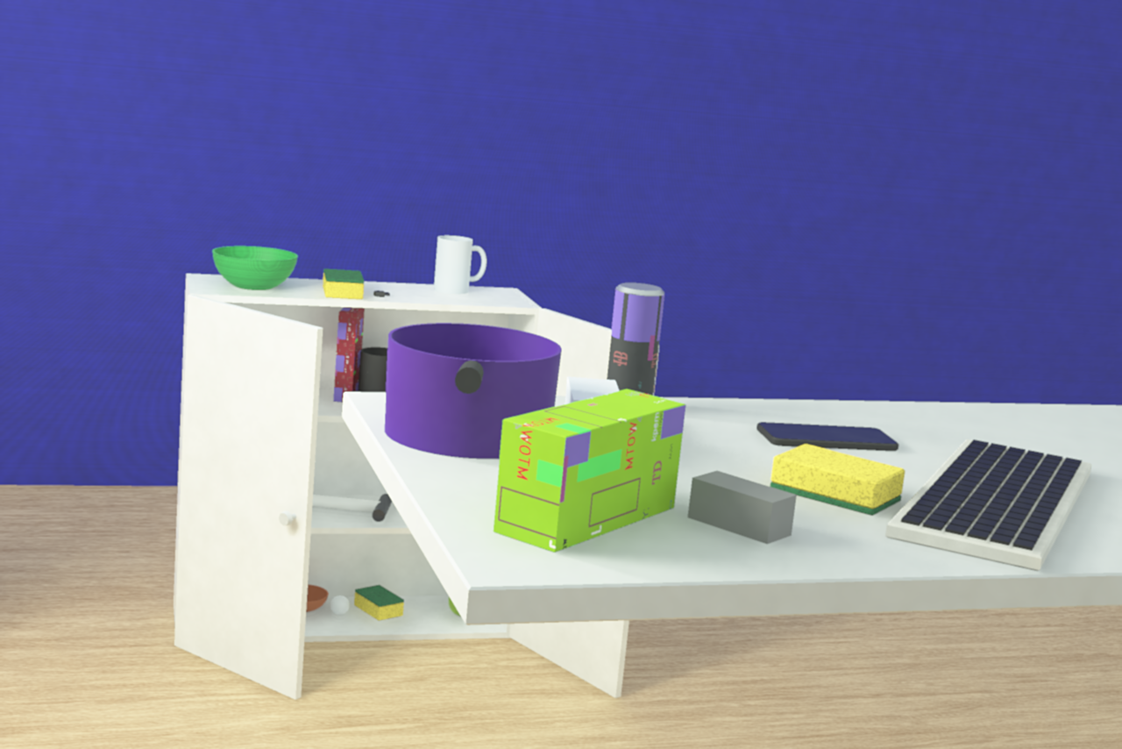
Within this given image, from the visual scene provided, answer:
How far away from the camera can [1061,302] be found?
15.066 ft

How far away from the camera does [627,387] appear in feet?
5.47

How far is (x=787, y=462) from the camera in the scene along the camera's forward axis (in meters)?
1.42

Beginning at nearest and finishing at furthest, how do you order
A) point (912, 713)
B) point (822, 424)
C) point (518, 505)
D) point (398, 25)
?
point (518, 505)
point (822, 424)
point (912, 713)
point (398, 25)

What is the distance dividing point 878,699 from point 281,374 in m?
1.37

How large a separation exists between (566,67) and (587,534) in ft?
9.63

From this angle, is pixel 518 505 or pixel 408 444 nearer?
pixel 518 505

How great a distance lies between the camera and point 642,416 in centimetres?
127.5

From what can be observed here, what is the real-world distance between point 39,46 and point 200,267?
0.65 m

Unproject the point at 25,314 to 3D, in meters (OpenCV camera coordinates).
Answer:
(-1.329, -0.149, 3.817)

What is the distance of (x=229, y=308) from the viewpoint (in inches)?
111.39

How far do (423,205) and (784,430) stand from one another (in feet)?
8.24

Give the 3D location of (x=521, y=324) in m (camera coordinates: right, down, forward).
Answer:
(-0.081, -0.103, 3.190)

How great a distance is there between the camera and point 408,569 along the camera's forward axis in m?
3.38

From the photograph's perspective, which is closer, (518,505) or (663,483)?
(518,505)

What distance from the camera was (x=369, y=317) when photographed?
322.0cm

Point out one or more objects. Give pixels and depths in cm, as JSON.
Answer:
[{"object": "phone", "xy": [827, 436], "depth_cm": 161.8}, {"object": "box", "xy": [587, 467], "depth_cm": 122.2}]

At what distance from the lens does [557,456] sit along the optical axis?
3.921 ft
